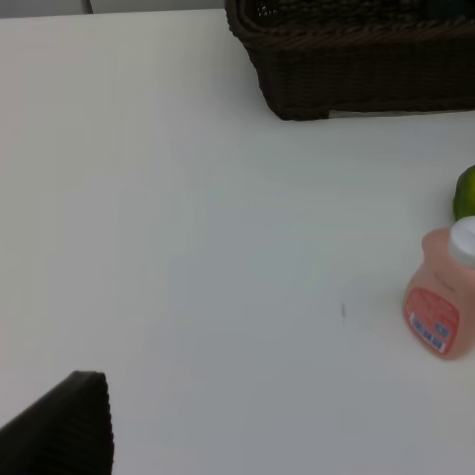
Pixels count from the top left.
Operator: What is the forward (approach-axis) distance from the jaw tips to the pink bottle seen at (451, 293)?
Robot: Roughly 20.1 cm ahead of the tips.
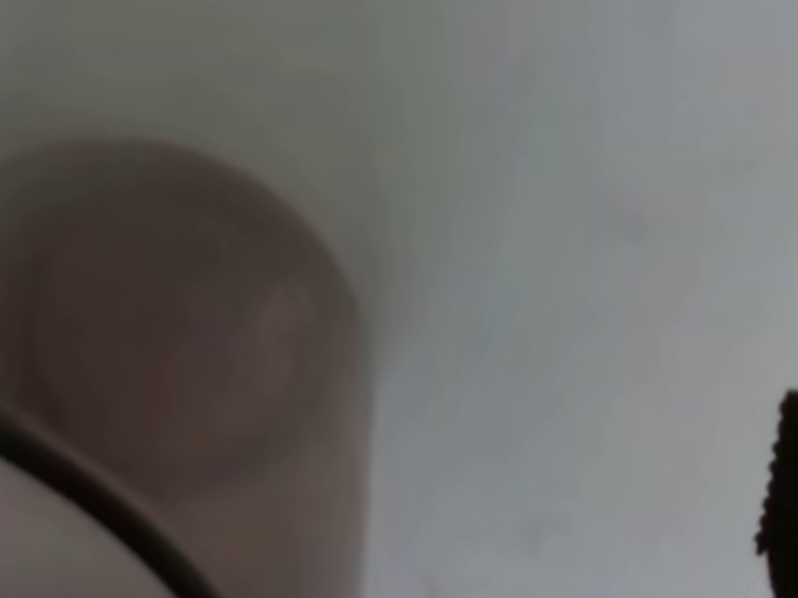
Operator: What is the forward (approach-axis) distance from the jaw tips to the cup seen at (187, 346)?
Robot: Roughly 3.9 cm ahead of the tips.
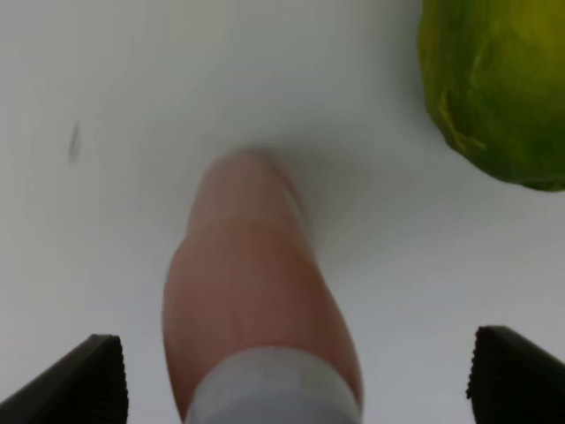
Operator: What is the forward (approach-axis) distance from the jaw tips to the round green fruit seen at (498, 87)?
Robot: Roughly 1.8 cm ahead of the tips.
